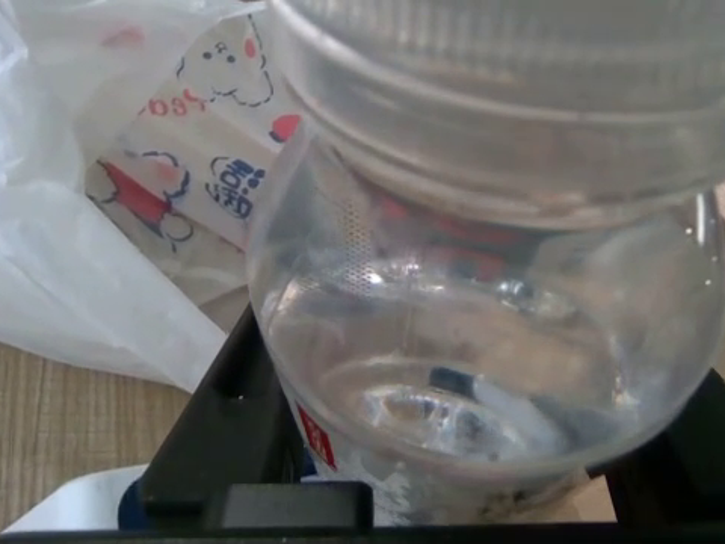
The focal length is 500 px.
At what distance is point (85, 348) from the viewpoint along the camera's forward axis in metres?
0.189

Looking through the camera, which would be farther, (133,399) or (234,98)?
(234,98)

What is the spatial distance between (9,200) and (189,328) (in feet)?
0.231

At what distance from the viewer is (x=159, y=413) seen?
0.224 m

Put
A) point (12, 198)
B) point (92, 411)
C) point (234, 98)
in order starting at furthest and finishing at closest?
1. point (234, 98)
2. point (92, 411)
3. point (12, 198)

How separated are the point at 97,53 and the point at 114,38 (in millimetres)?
11

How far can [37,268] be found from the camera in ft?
0.557

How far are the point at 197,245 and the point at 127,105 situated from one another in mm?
85

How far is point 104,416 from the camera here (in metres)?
0.209

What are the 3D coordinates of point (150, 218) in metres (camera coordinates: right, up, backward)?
(-0.122, 0.031, -0.293)

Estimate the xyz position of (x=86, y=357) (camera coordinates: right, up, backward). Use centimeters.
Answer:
(-10.4, -3.2, -19.4)

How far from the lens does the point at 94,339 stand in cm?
18.3

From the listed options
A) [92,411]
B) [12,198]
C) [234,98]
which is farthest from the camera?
[234,98]

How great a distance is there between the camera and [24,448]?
18.4 centimetres

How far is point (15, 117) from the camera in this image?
6.42 inches

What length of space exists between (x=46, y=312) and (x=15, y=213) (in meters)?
0.036

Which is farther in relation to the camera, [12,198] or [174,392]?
[174,392]

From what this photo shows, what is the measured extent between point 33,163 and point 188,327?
0.240 feet

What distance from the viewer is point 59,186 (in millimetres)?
167

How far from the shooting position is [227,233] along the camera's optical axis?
0.329 m

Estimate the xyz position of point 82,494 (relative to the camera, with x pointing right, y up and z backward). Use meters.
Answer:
(-0.076, -0.061, -0.139)
